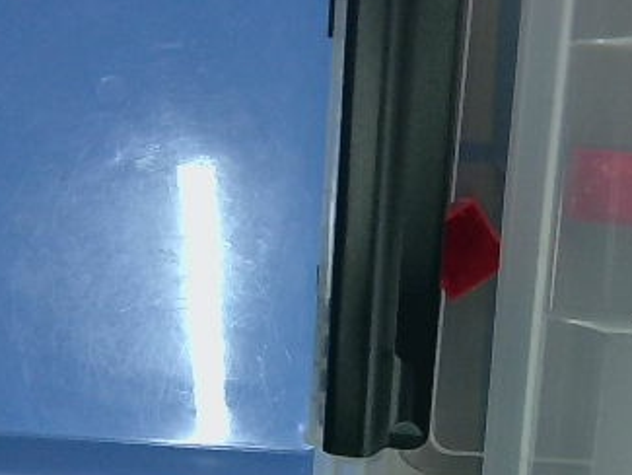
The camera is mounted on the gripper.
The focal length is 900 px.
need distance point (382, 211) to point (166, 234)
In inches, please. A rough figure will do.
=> Approx. 8 inches
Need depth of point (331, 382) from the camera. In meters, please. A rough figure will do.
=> Approx. 0.26 meters
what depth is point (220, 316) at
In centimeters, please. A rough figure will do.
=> Approx. 44 centimeters
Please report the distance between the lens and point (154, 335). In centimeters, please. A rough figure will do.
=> Approx. 45 centimeters
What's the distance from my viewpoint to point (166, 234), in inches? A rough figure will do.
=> Approx. 17 inches
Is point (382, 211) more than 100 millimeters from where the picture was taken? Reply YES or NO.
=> YES
